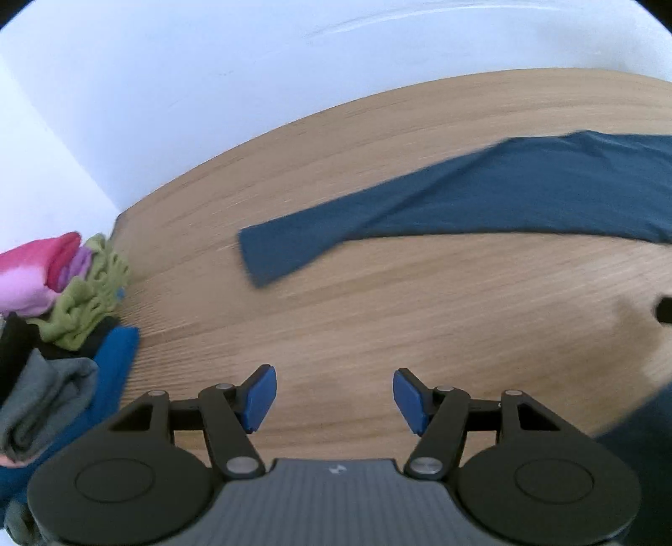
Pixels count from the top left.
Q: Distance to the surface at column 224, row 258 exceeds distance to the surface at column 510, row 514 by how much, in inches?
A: 15.0 inches
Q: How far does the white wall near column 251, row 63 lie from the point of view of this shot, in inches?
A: 19.3 inches
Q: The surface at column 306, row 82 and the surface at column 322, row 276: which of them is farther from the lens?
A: the surface at column 306, row 82
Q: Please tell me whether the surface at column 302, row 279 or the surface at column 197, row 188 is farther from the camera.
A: the surface at column 197, row 188
